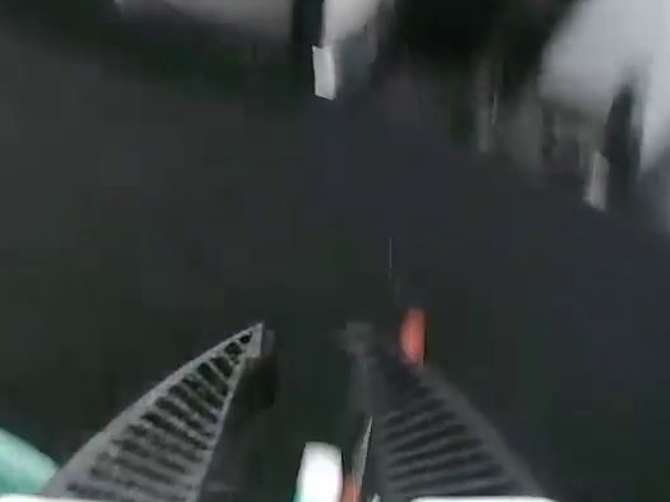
how far apart the surface at [249, 148] and the surface at [631, 378]
a. 58.8 centimeters b. 29.0 centimeters c. 119.1 centimeters

b. 29.0 centimeters

How much further from the lens than the surface at [265, 501] is the surface at [249, 148]?
a. 11.6 centimeters b. 19.3 centimeters c. 4.2 centimeters d. 7.0 centimeters

a. 11.6 centimeters

Depth estimate for the surface at [643, 280], please.
a. 40.3 centimeters b. 25.8 centimeters

a. 40.3 centimeters

Am I right that the surface at [631, 378] is closer to the camera than the surface at [405, 179], or not?
a. Yes b. No

a. Yes

Give me the range from the camera to the surface at [510, 309].
a. 37.6 centimeters b. 25.9 centimeters

a. 37.6 centimeters

